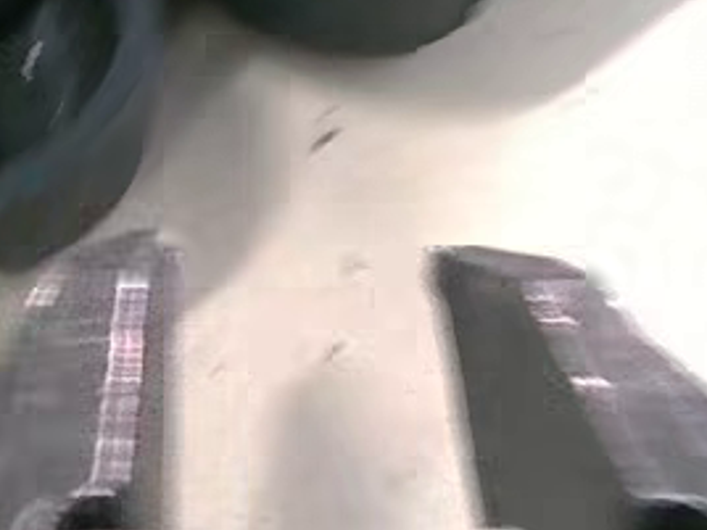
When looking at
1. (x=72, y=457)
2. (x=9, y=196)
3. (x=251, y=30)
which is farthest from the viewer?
(x=251, y=30)

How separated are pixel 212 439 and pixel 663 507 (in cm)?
7.5

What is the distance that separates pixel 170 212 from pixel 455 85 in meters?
0.05

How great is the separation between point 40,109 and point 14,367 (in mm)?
70

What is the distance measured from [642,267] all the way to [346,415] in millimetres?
46

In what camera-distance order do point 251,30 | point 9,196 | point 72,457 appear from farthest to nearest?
point 251,30 → point 9,196 → point 72,457

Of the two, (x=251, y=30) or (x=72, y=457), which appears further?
(x=251, y=30)

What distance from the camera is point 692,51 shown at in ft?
0.54

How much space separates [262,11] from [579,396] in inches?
3.39

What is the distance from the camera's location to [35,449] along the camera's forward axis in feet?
0.22

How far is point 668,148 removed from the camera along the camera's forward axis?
15.7 cm

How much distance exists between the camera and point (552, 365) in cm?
8.0

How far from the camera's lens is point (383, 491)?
0.435ft

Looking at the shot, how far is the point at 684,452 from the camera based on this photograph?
7.3 centimetres

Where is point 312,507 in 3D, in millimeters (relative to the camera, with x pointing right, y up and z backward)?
(-5, -30, -131)

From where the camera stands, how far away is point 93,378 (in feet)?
0.23

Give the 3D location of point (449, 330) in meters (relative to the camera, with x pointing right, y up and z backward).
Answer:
(0.010, -0.007, -0.112)

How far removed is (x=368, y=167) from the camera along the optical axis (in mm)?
152

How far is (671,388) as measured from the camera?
0.259ft

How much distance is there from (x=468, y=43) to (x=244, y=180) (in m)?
0.04

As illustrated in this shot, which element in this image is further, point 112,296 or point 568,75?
point 568,75

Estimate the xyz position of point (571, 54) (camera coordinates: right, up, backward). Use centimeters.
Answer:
(3.3, 3.2, -16.3)

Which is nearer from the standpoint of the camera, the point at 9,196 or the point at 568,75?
the point at 9,196
